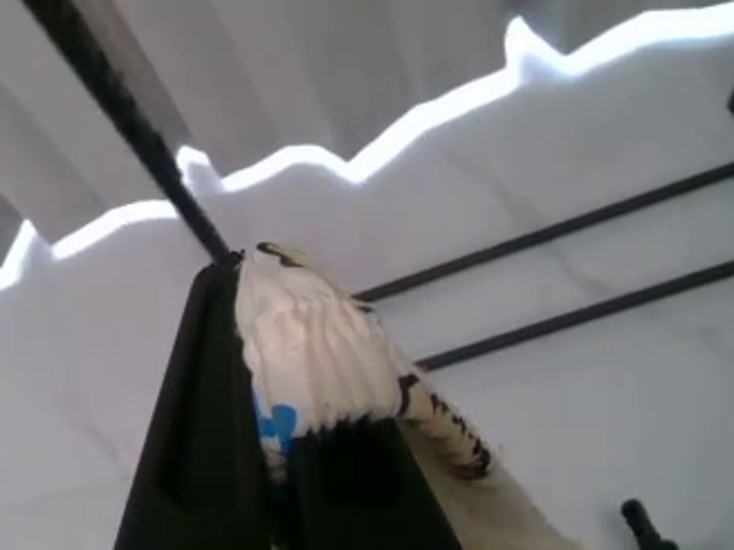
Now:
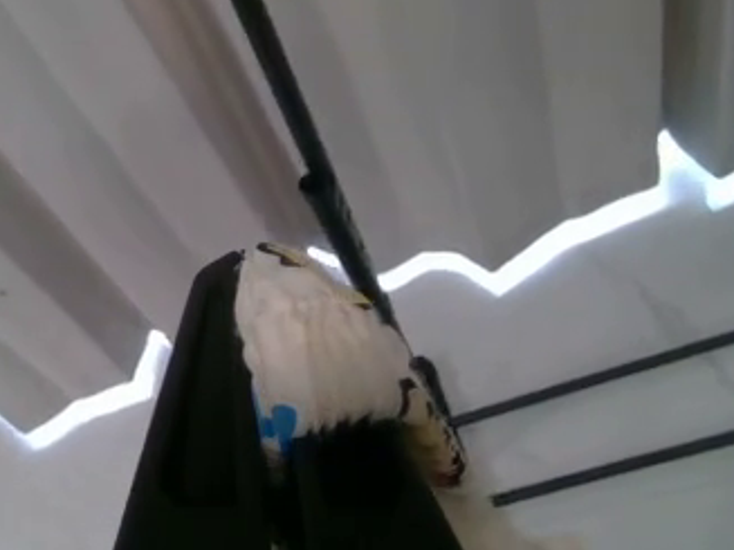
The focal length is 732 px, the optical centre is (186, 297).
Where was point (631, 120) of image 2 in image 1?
[475, 0]
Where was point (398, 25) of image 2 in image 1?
out of view
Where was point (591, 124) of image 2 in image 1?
[432, 4]
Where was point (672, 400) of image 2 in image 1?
[514, 290]
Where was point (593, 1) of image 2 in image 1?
out of view
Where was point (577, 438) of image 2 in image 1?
[420, 332]
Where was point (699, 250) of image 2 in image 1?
[552, 142]
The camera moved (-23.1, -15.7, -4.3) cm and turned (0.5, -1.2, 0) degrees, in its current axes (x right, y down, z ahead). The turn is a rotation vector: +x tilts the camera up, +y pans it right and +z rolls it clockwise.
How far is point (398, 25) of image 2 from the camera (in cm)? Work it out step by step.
Match in image 1: out of view, so can't triangulate
Estimated depth: about 94.2 cm
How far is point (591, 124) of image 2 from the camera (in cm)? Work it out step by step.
Match in image 1: (432, 4)
Lens distortion: small
Corrected for the turn = (432, 4) rotated by (-0.5, 1.2, 0) degrees = (448, 9)
Disparity in x = 448 - 591 = -143 px
Pixels from centre = 448 - 186 = 262 px
Depth = (focal length * move right - pixels from centre * move ahead) / disparity = (732 * (-23.1) - 262 * (-4.3)) / (-143) = (-16909.2 - (-1126.6)) / (-143) = -15782.6 / (-143) = 110.4 cm
